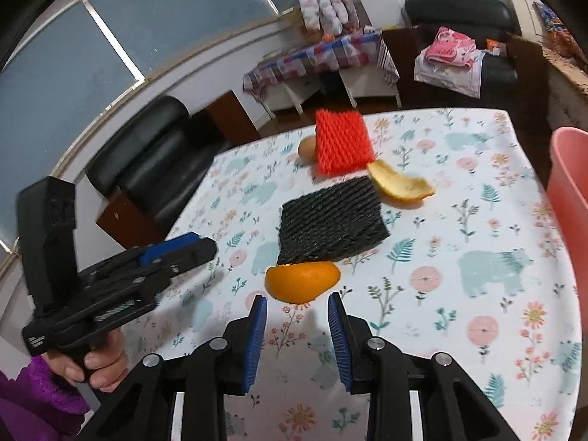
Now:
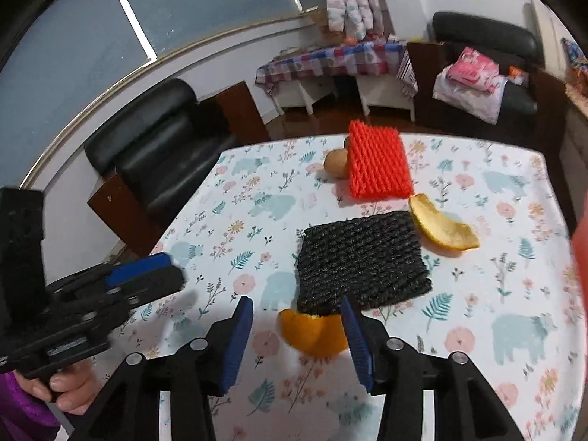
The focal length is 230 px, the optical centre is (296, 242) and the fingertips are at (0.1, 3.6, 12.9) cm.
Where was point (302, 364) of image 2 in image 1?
[285, 313]
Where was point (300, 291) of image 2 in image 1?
[281, 252]
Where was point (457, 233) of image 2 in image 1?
[415, 187]
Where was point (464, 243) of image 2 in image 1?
[420, 194]
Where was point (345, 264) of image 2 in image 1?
[316, 226]
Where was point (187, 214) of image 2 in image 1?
[189, 213]
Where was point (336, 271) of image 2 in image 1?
[309, 232]
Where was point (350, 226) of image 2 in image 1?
[318, 195]
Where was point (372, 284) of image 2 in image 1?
[339, 238]
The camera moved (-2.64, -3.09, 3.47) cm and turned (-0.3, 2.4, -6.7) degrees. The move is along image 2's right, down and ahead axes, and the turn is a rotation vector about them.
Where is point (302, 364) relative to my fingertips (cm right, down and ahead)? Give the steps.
In image 1: (285, 313)
Lens distortion: too large to triangulate
Estimated depth ≈ 14.3 cm
Right of the camera ≈ 0.4 cm
Down from the camera ≈ 8.5 cm
Offset = (right, down, depth) - fingertips = (0.4, 8.5, 14.3) - (0.1, 3.6, 12.9) = (0.3, 4.9, 1.4) cm
Between the fingers? no
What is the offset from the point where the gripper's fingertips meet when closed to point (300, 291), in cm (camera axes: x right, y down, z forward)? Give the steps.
In image 1: (281, 252)
Lens distortion: small
Without the rotation = (281, 252) rotated by (0.3, -2.4, 6.7) degrees = (270, 248)
Shift in y = 248 - 291 = -43 px
Pixels from centre = 248 - 242 = 6 px
Depth = (focal length * move down - pixels from centre * move ahead) / shift = (230 * (-3.09) - 6 * 3.47) / (-43) = (-710.7 - 20.82) / (-43) = -731.52 / (-43) = 17.0 cm
Right of the camera = (x - centre x) * depth / focal length = (300 - 296) * 17.0 / 230 = 0.3 cm
Down from the camera = (y - centre y) * depth / focal length = (291 - 242) * 17.0 / 230 = 3.6 cm
Offset = (right, down, depth) - fingertips = (0.3, 3.6, 17.0) - (0.1, 3.6, 12.9) = (0.2, 0.0, 4.1) cm
Between the fingers? no
